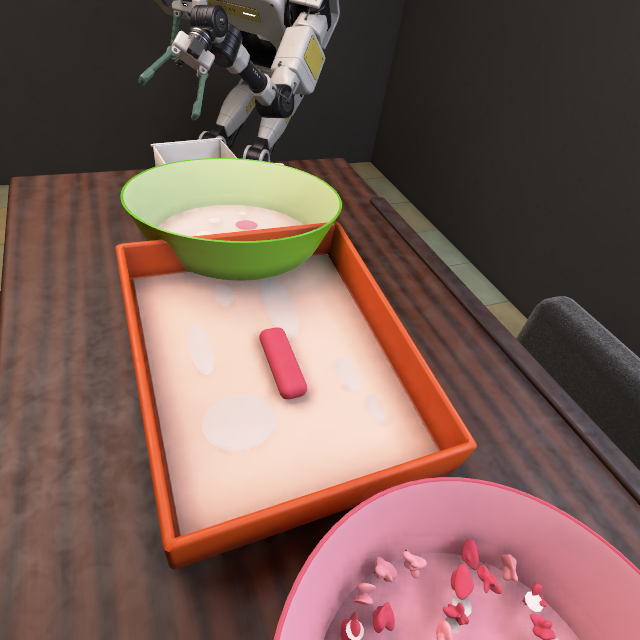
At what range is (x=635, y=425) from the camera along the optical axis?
152.6 cm

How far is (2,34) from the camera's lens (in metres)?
2.02

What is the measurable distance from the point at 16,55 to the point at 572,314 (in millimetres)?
2632

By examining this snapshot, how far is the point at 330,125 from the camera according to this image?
2.92 meters

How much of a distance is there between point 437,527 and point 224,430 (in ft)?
1.13

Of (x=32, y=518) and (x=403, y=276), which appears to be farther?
(x=403, y=276)

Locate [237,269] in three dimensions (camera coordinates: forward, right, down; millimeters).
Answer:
(914, -164, -100)

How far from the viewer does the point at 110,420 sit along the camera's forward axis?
0.74m

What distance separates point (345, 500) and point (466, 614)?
7.76 inches

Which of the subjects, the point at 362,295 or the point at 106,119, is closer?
the point at 362,295

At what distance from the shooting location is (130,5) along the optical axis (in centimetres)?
212.0

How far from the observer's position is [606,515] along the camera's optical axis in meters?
0.74

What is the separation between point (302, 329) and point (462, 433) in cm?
34.9

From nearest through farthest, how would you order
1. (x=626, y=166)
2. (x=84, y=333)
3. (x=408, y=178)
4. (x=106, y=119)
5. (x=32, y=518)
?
(x=32, y=518) → (x=84, y=333) → (x=626, y=166) → (x=106, y=119) → (x=408, y=178)

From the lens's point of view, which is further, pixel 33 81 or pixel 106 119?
pixel 106 119

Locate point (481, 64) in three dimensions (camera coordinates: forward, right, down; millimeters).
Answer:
(2171, 762, -1206)

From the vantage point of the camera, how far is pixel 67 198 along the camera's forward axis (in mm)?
1181

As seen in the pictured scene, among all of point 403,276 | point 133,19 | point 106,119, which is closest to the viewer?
point 403,276

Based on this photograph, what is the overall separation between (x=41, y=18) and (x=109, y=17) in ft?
0.92

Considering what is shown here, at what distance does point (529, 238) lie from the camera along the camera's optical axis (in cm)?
210.1

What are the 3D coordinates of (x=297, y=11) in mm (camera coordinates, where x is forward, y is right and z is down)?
(1603, -78, -1075)

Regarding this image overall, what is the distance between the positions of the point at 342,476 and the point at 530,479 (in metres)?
0.32

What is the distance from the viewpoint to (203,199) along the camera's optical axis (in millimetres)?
1207
